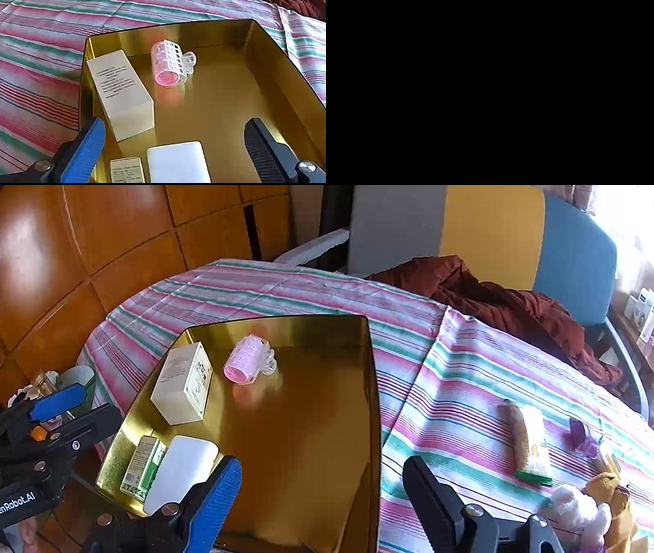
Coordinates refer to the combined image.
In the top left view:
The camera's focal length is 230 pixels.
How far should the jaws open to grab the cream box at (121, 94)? Around 51 mm.
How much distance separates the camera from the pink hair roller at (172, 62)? Around 311 mm.
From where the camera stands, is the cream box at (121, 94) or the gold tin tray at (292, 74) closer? The cream box.
